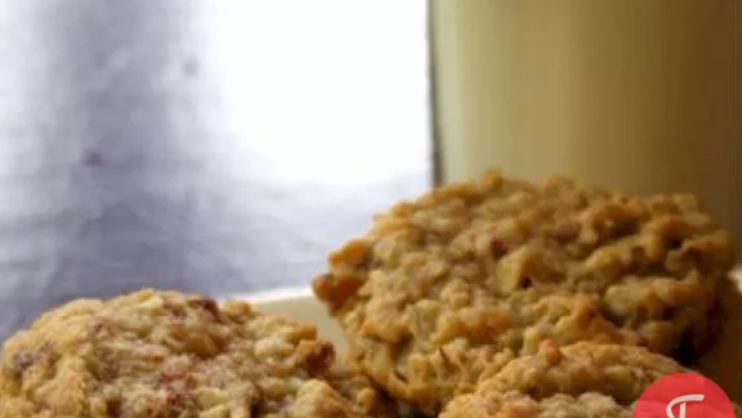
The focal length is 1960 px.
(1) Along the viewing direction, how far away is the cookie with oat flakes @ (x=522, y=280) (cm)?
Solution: Somewhere near 33.8 cm.
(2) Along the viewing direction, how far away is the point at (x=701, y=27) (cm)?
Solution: Somewhere near 44.8 cm.
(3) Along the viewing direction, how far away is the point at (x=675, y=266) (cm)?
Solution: Somewhere near 34.7 cm.
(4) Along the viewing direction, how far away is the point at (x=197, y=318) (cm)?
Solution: Somewhere near 33.8 cm.
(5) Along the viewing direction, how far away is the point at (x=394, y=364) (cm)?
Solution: Somewhere near 33.6 cm.
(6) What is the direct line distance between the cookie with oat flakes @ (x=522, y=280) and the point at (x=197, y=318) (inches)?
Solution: About 2.2 in apart.
